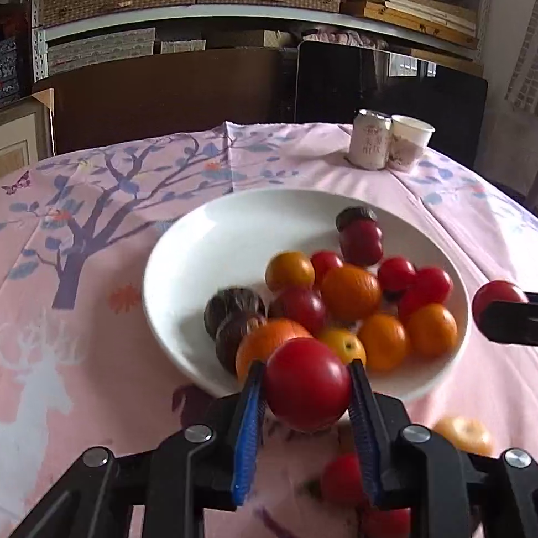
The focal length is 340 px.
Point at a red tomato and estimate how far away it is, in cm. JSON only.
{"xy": [309, 385], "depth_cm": 10.3}
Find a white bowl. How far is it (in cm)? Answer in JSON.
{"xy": [178, 260], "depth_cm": 26.6}
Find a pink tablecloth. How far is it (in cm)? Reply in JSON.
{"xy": [34, 310], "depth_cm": 22.9}
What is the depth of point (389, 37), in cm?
118.1
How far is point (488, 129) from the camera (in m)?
1.409
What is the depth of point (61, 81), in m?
0.763
